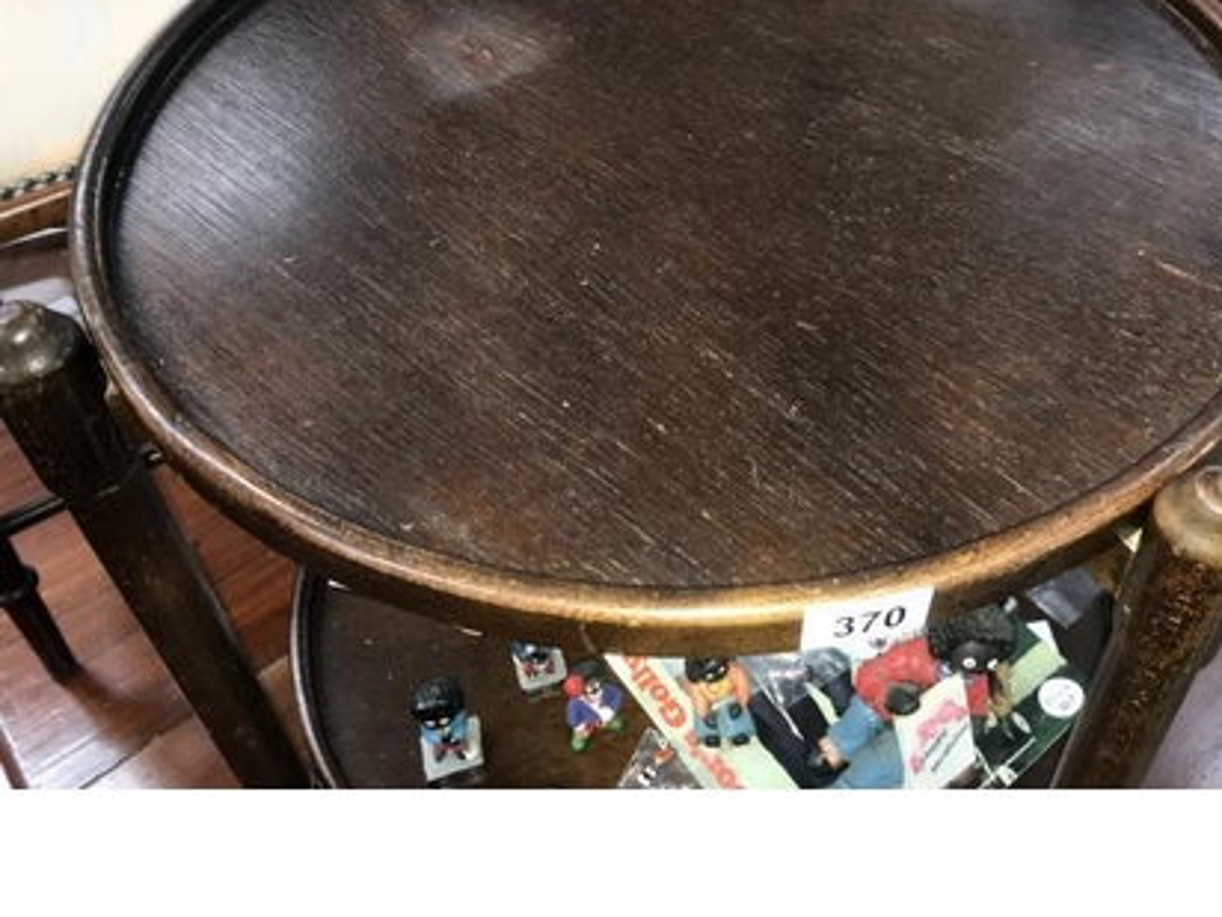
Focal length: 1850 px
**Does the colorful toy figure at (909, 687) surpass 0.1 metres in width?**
No

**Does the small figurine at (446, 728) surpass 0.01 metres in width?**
Yes

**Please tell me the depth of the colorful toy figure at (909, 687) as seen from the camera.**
The colorful toy figure at (909, 687) lies at roughly 1.094 metres from the camera.

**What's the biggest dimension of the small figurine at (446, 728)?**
The estimated length of the small figurine at (446, 728) is 0.056 metres.

